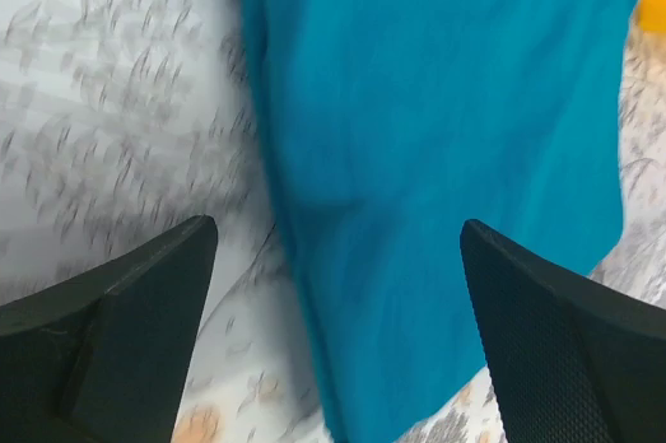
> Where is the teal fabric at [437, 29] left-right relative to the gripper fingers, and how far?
Right by 4 cm
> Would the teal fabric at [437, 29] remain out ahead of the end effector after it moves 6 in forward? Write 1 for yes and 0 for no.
0
